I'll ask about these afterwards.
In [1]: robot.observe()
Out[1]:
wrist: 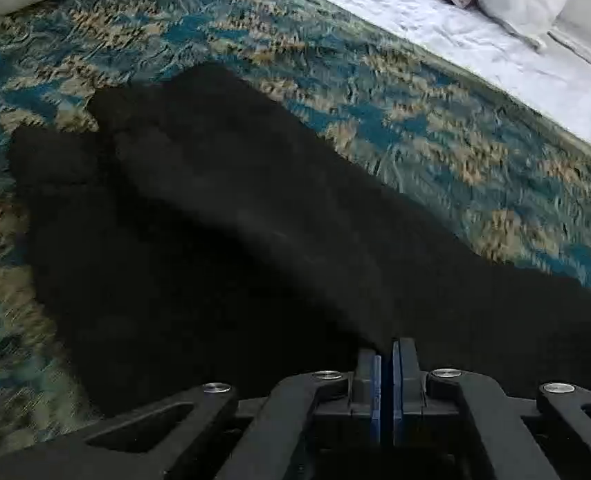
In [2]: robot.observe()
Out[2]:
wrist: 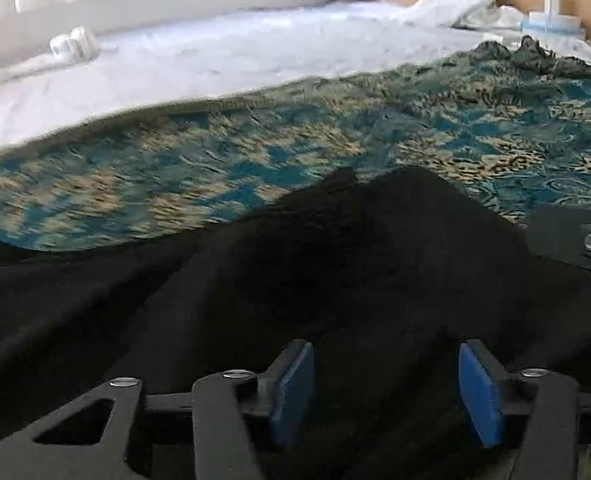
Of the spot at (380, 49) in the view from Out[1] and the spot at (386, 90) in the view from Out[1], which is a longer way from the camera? The spot at (380, 49) in the view from Out[1]
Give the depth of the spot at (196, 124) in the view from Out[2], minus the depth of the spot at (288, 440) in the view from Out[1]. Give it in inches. 20.6 inches
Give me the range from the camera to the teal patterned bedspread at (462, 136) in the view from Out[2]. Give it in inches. 19.6 inches
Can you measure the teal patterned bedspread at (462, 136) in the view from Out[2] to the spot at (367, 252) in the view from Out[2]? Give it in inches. 10.1 inches
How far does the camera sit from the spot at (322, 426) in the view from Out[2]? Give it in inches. 7.8 inches
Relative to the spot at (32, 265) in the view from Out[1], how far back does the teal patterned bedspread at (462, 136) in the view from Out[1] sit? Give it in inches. 9.8 inches
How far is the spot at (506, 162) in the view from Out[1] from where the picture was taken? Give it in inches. 18.5 inches
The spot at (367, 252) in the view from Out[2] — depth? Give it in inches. 12.1 inches
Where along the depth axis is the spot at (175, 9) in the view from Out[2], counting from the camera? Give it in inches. 65.3 inches
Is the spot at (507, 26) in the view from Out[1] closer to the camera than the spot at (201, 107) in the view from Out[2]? No
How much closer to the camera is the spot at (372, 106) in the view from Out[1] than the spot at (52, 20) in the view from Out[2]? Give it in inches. 40.1 inches
